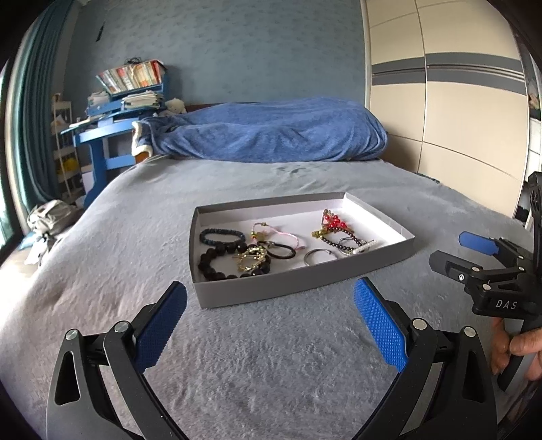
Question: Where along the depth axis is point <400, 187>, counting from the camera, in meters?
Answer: 0.620 meters.

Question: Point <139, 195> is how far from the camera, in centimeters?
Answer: 47.8 centimeters.

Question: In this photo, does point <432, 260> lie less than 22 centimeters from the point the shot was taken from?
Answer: Yes.

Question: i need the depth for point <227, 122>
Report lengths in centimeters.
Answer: 110.7 centimeters.

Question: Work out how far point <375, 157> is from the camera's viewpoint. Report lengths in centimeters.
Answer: 106.6 centimeters.

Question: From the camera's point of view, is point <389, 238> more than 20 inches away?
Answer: No.

